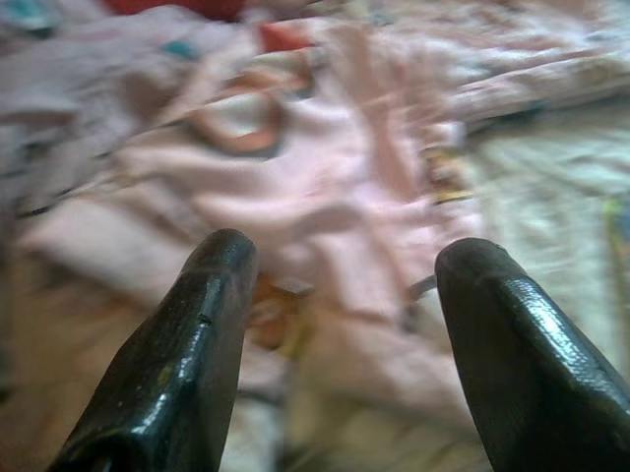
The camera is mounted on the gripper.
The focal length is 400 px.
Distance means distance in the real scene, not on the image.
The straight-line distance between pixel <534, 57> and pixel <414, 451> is 0.45m.
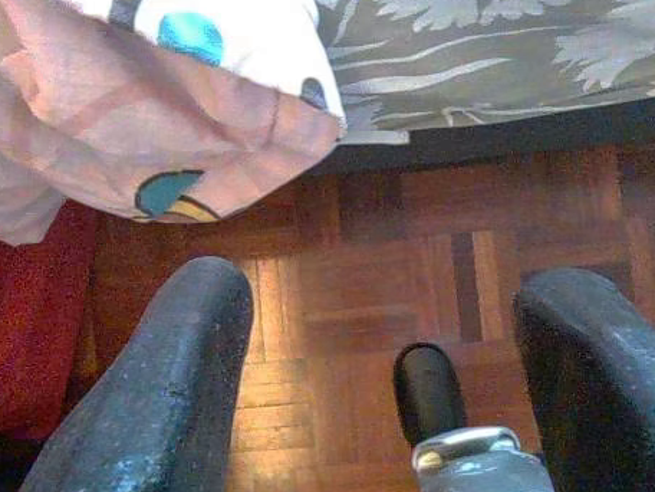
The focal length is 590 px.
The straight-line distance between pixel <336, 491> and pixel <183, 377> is 0.67m.
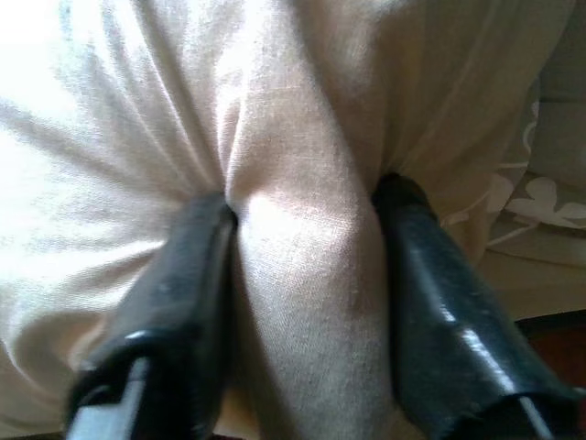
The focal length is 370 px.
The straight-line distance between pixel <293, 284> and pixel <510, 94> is 0.08m.
